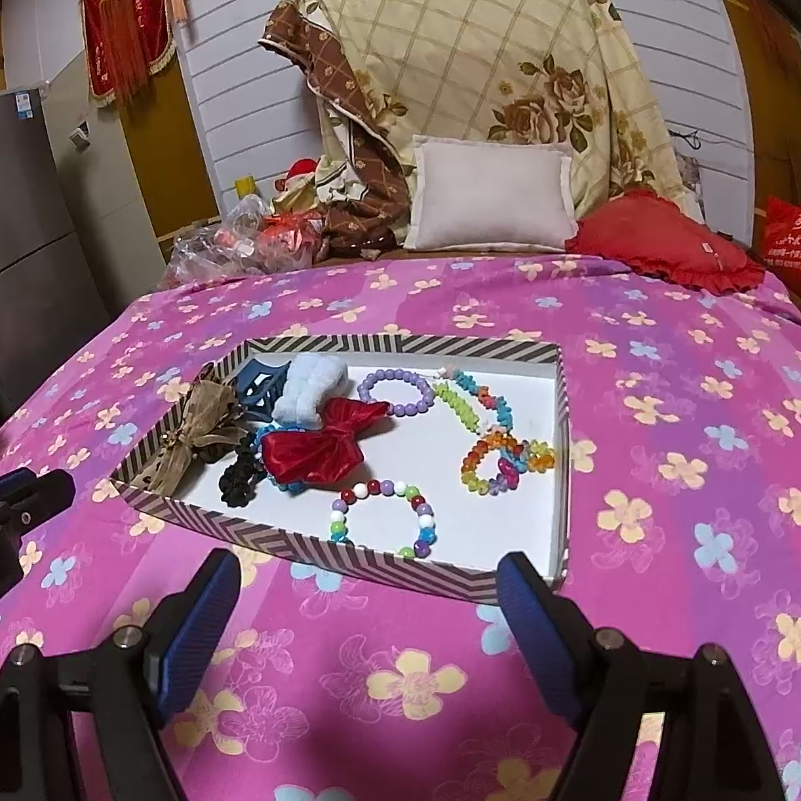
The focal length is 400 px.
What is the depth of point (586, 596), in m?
0.18
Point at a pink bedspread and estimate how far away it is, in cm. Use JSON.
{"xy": [301, 758], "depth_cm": 14.8}
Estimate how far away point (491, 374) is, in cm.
34.7
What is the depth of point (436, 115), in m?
0.77
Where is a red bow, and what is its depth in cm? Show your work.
Position in the image: (318, 457)
Endpoints: (271, 474), (387, 411)
Size in pixels = √((387 - 271)² + (474 - 411)²) = 132 px
True size ≈ 10.0 cm
Distance = focal length · true size / size in pixels = 400 · 10.0 / 132 = 30.3 cm
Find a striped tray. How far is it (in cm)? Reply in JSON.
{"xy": [421, 575], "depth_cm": 19.1}
